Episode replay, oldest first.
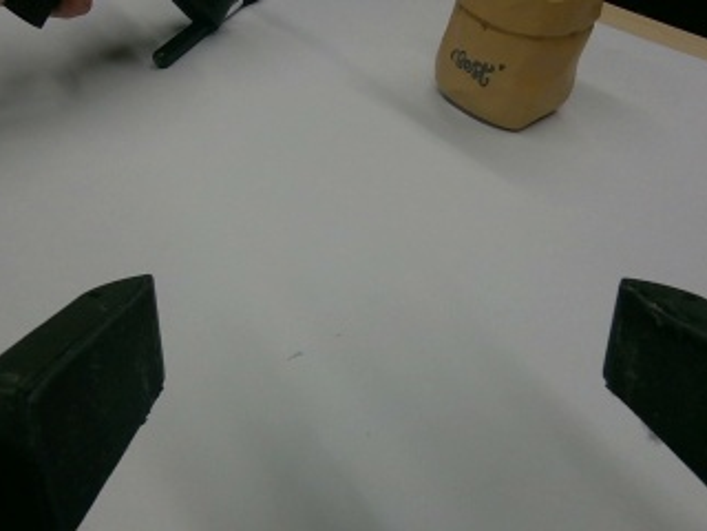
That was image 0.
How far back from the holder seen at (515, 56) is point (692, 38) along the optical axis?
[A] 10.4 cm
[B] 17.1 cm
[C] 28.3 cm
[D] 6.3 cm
B
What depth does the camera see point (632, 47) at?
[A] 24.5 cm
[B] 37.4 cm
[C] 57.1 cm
B
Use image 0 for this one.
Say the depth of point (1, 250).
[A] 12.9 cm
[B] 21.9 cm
B
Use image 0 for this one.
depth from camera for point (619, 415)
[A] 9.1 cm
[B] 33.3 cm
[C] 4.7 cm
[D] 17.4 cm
D
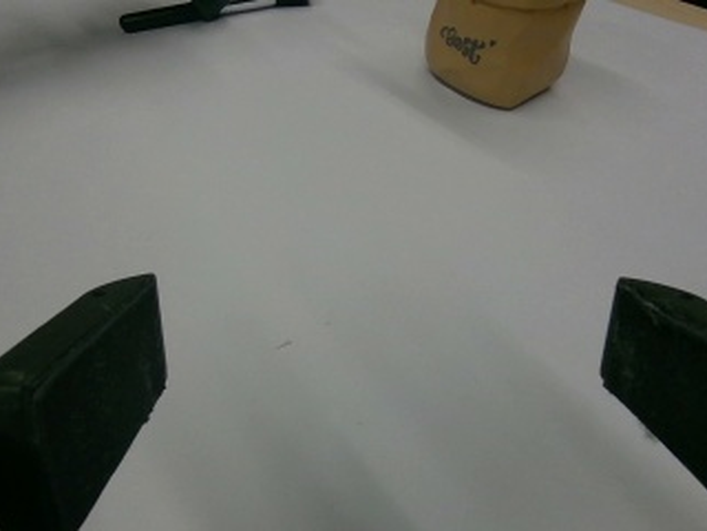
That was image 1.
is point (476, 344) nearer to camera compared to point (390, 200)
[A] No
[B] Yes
B
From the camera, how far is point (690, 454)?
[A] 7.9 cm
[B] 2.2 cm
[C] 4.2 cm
A
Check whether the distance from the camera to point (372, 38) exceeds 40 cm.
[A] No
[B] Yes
A
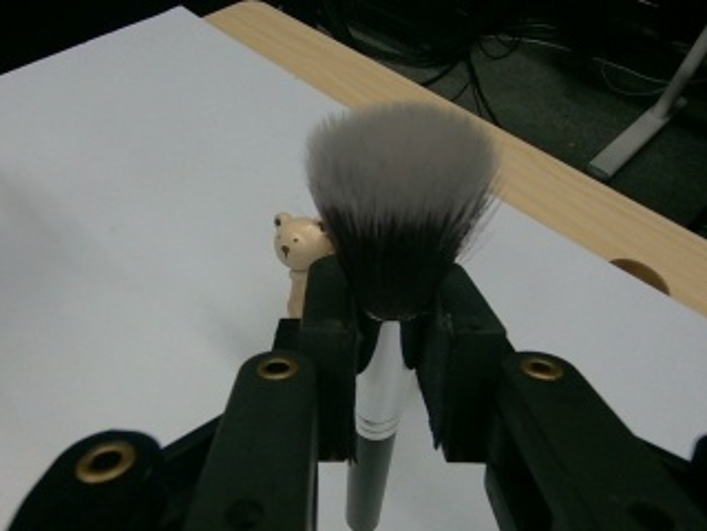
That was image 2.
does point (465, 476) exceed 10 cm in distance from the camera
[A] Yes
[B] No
A
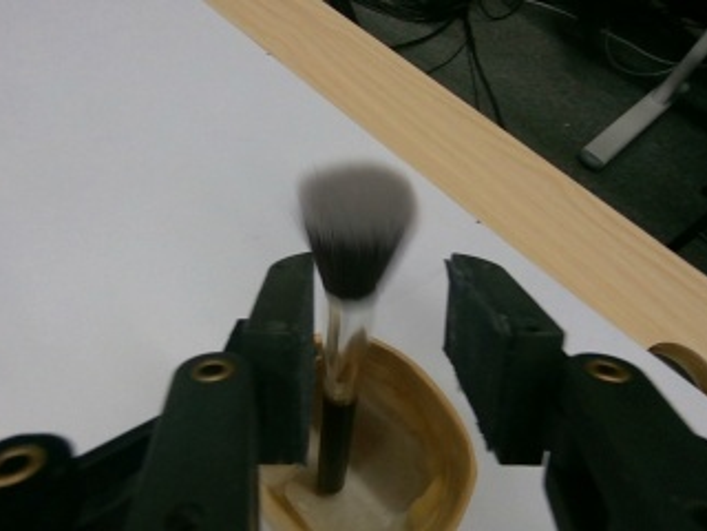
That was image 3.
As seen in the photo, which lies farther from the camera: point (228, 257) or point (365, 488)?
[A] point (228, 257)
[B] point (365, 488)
A
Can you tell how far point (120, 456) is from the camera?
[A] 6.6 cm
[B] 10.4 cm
A
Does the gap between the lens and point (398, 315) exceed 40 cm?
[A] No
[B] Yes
A
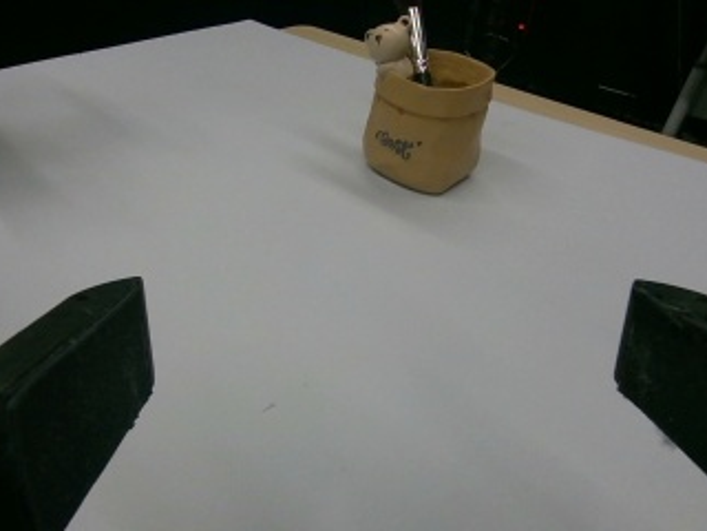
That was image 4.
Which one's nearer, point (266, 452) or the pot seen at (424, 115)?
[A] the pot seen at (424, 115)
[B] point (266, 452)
B
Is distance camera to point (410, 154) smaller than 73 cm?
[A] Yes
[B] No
A
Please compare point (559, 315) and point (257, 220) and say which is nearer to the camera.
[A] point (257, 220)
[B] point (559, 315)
B
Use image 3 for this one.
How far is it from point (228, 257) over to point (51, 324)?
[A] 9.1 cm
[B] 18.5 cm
A
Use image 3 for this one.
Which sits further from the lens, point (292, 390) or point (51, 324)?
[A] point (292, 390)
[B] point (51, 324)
B
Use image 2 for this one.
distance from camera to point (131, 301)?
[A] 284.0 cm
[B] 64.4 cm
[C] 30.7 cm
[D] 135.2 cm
C
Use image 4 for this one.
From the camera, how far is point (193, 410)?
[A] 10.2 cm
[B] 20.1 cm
B
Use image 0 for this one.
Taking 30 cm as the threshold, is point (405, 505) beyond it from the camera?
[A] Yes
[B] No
B
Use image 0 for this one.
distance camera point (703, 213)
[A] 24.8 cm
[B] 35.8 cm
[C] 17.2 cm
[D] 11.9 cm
A
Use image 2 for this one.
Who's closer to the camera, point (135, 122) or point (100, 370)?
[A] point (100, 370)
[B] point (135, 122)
A
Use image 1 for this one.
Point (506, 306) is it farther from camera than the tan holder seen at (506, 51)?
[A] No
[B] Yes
A
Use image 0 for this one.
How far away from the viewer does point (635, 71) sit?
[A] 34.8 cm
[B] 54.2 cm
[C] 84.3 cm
A
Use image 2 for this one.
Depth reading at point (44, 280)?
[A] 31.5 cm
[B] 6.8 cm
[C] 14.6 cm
A
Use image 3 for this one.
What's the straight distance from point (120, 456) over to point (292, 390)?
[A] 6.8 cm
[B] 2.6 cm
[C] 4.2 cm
B
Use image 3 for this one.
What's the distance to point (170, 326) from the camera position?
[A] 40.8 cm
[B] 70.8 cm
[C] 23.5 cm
C
